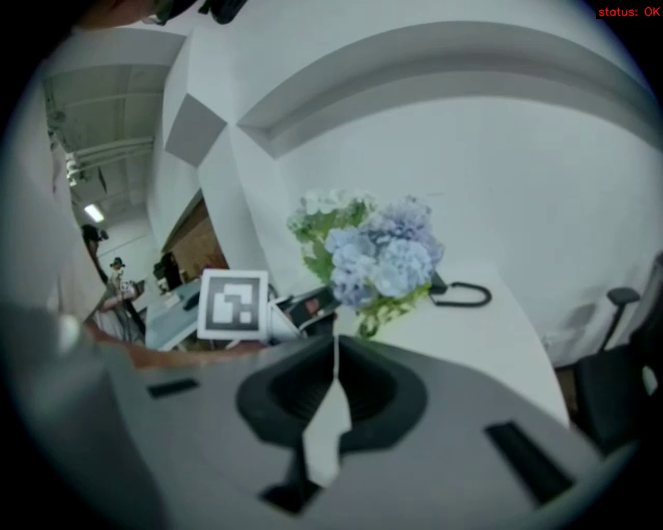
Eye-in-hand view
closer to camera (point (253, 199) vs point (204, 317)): point (204, 317)
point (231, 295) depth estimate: 0.13 m
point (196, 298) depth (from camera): 0.78 m
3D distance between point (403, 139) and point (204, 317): 0.59 m
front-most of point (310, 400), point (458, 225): point (310, 400)
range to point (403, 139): 0.37 m
